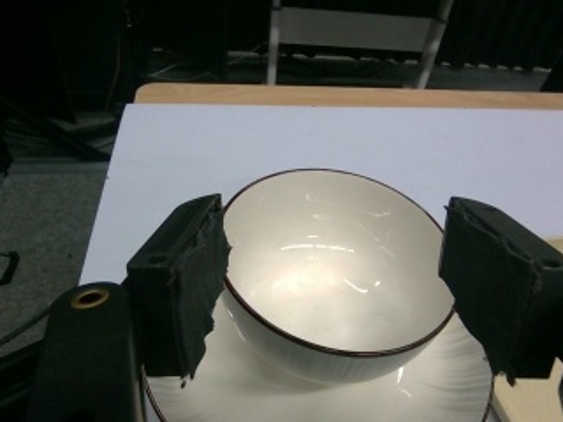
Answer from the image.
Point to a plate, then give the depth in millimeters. (444, 387), 185 millimeters
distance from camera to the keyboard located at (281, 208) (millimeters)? There isn't a keyboard in this view.
